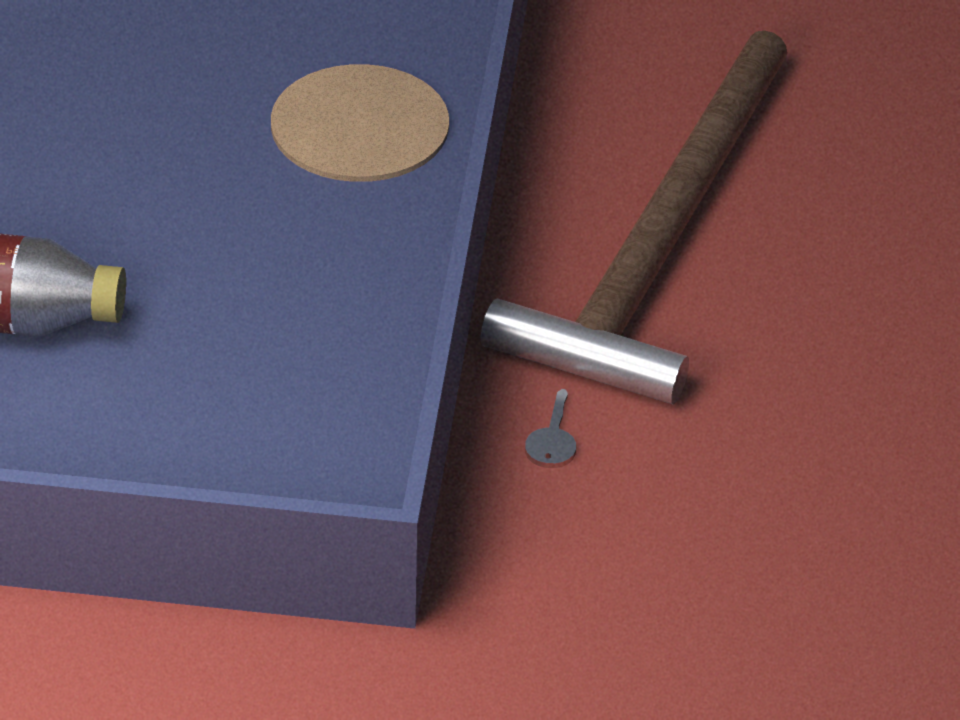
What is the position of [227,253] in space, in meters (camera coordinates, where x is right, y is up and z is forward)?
(-0.141, 0.059, 1.891)

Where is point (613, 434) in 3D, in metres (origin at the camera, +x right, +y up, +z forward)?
(0.071, -0.039, 1.797)

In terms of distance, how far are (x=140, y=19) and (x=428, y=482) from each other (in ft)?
1.586

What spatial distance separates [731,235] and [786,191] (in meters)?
0.052

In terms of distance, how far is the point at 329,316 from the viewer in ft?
6.084

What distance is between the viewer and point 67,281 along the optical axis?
180.7cm

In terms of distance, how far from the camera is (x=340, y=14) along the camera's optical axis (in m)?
2.054

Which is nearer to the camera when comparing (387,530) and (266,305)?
(387,530)

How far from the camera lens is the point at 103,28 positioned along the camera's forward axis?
203.8cm

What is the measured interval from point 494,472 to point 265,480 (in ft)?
0.392

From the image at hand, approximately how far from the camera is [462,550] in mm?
1731

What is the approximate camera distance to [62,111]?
1979 mm

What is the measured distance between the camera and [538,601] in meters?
1.707

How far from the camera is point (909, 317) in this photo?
187.0 cm

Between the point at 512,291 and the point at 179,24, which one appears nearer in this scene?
the point at 512,291

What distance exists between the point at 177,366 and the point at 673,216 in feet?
0.955
